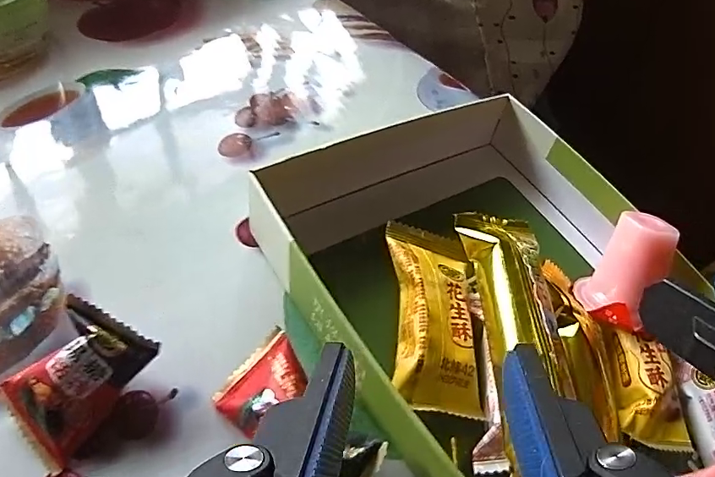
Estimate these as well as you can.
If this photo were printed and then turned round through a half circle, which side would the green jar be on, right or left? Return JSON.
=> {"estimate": "right"}
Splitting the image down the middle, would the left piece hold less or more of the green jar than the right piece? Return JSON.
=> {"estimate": "more"}
